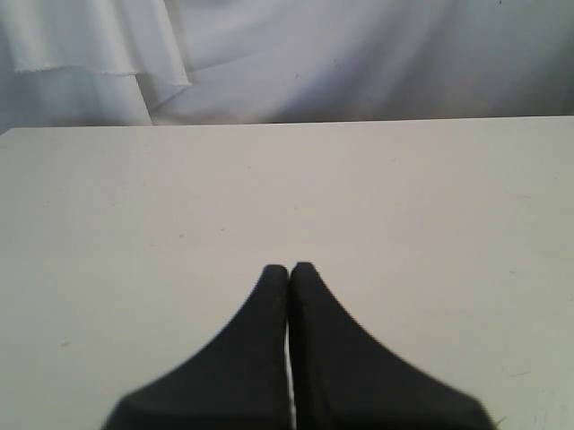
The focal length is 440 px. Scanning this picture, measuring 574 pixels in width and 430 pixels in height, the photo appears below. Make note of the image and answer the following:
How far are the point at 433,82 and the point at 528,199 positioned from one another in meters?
0.362

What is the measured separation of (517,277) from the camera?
377 mm

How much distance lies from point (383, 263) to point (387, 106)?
466 mm

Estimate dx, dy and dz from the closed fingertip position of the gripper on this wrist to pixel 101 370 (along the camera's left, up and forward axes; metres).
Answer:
(0.135, -0.095, 0.204)

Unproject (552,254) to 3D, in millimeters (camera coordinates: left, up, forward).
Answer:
(-237, -53, 397)

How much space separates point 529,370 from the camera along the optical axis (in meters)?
0.302

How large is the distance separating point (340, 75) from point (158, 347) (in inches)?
22.48

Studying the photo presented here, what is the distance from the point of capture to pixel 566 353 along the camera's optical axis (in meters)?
0.311

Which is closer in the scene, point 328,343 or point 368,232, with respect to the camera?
point 328,343

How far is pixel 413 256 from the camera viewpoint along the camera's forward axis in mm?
406

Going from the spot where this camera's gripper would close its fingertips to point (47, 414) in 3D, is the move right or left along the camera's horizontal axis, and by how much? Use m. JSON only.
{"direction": "left", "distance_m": 0.160}

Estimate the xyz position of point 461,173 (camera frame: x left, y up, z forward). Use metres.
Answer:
(-0.209, 0.026, 0.528)

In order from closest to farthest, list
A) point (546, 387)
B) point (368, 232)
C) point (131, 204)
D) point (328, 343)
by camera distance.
point (328, 343) < point (546, 387) < point (368, 232) < point (131, 204)

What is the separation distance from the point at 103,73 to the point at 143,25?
0.370ft

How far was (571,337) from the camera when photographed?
322mm

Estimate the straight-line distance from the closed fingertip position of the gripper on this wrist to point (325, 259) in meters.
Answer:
0.294

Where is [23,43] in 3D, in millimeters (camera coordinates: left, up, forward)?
(427, 248, 728)

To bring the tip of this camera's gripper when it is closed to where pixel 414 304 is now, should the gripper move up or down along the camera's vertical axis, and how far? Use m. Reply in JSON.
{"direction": "down", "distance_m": 0.056}

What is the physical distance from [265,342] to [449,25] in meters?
0.761

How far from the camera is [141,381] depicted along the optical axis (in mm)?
313

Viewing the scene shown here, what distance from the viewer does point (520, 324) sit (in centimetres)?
33.4

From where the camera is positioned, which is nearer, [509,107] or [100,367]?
[100,367]

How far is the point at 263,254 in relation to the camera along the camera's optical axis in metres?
0.422

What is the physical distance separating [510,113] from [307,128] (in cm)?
39.8

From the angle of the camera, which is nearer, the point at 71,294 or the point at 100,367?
the point at 100,367

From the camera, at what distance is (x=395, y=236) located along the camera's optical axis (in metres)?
0.432

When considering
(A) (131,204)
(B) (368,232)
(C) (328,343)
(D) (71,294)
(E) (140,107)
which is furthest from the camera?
(E) (140,107)
